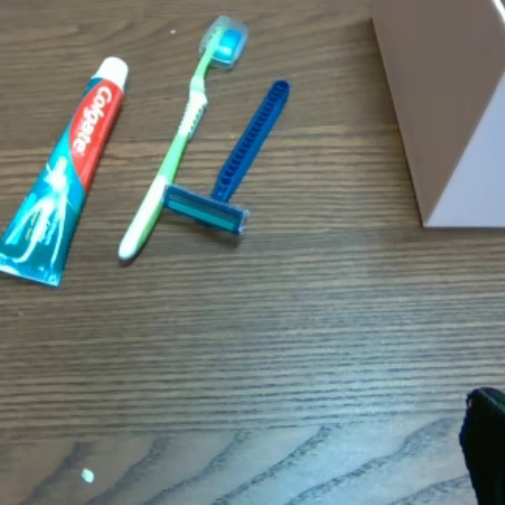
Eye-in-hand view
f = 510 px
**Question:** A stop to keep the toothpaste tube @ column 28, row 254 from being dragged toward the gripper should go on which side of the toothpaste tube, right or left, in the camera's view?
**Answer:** Right.

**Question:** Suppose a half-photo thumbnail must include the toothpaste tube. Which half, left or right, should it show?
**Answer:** Left.

